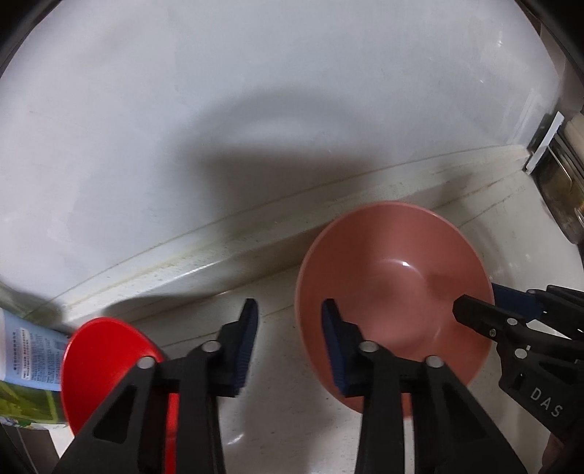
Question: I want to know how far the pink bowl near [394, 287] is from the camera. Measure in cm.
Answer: I'd say 13.7 cm.

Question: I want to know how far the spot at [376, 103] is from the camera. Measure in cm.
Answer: I'd say 8.6 cm.

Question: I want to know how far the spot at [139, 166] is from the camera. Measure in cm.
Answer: I'd say 7.2 cm.

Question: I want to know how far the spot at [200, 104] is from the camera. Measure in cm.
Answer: I'd say 6.4 cm.

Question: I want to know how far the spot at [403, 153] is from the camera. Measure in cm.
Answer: I'd say 12.5 cm.

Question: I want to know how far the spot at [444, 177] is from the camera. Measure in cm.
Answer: I'd say 14.8 cm.

